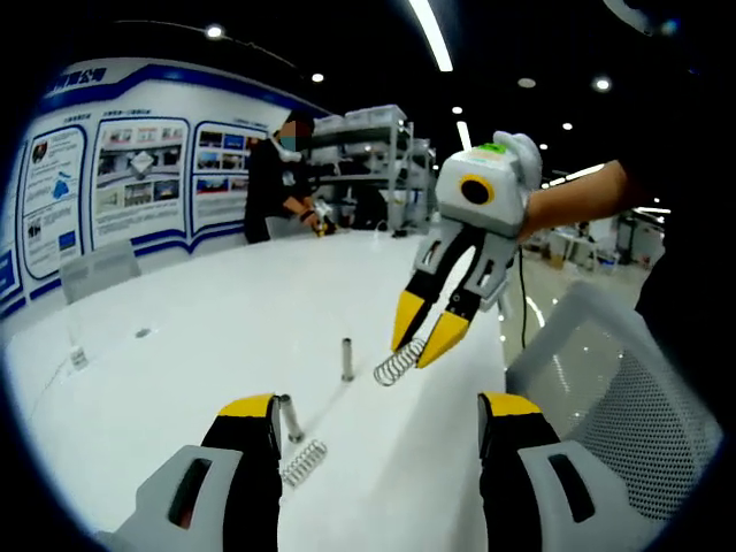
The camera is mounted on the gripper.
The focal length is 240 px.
What is the distance between the camera and the spot at 352,237 in centimetres? Answer in JSON. Answer: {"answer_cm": 148.9}
what depth is the spot at 376,330 at
[centimetres] Answer in JSON. Answer: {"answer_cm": 41.1}
From where this photo was taken, how far away is the spot at 367,436 in centimetres? Answer in JSON. Answer: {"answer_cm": 20.6}
